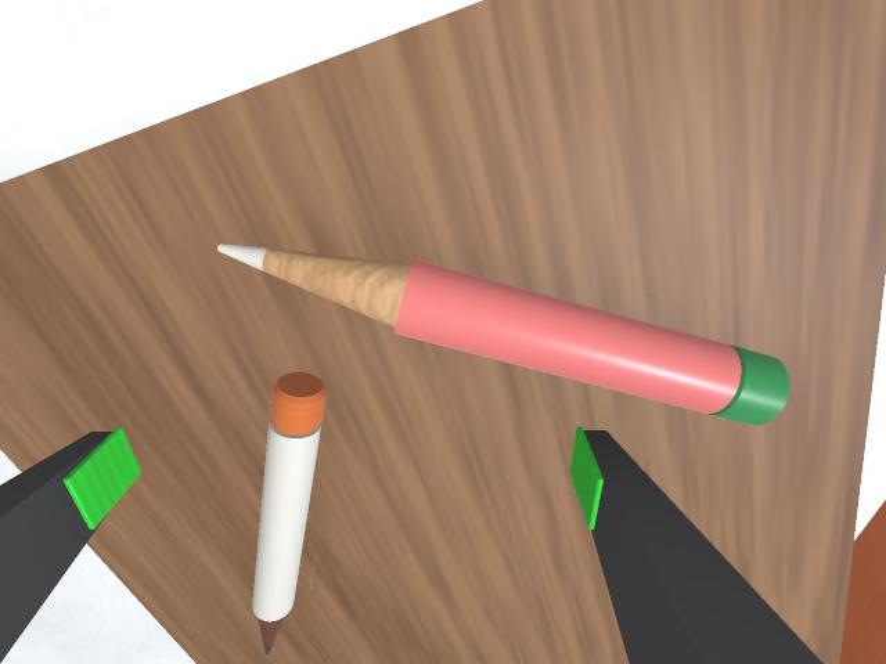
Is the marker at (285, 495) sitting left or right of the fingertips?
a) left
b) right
a
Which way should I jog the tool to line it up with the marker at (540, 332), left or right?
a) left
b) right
b
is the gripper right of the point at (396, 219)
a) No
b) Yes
a
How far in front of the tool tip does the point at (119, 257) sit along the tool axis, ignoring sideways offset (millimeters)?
9 millimeters
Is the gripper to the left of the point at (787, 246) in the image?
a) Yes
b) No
a
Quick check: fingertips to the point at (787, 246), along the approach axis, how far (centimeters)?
0.6 centimeters
